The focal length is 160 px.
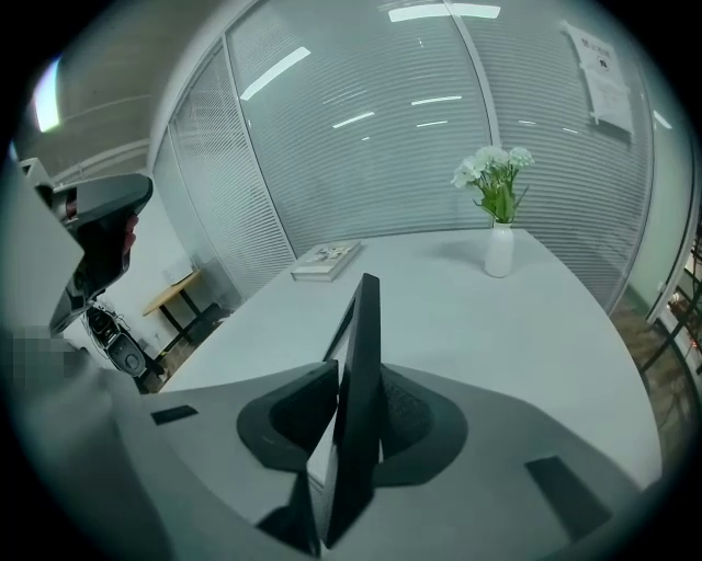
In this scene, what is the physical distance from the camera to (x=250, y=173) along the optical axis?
2.574 ft

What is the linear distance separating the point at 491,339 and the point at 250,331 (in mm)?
521

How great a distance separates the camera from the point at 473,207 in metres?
0.54

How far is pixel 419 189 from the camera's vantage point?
584mm

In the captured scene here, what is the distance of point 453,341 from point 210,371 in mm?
511

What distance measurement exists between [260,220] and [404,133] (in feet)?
3.10

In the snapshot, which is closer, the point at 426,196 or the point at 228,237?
the point at 426,196

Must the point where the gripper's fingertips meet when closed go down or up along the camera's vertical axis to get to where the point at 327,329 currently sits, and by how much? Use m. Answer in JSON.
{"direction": "down", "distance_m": 0.047}

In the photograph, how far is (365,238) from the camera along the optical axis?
0.77m

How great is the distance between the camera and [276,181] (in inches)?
30.40

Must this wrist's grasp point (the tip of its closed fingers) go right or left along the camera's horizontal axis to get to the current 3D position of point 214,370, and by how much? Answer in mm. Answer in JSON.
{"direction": "left", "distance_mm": 313}

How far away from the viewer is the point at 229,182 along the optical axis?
863 mm

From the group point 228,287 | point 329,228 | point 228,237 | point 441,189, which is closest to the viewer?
point 441,189

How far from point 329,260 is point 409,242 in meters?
0.30

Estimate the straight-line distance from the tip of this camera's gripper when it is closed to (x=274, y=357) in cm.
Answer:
25.9

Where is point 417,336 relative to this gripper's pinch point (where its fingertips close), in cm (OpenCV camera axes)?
(11.5, 4.1, 15.2)

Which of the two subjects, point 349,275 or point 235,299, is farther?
point 235,299

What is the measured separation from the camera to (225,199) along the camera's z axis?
3.165 feet

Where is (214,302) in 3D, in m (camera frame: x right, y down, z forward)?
(-2.291, 0.365, 2.268)

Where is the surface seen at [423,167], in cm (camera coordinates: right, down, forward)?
(27.2, -43.5, 53.0)

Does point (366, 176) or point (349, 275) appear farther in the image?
point (366, 176)

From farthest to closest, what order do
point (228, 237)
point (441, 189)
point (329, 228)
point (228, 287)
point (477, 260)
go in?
point (228, 287), point (228, 237), point (329, 228), point (441, 189), point (477, 260)

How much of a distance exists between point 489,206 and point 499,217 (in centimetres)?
3.0

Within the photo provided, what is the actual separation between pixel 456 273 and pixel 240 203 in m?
1.27

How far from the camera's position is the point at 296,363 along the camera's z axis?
0.27 metres

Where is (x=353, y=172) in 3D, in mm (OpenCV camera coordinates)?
(5, -465, 634)

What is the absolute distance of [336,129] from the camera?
21.47 inches
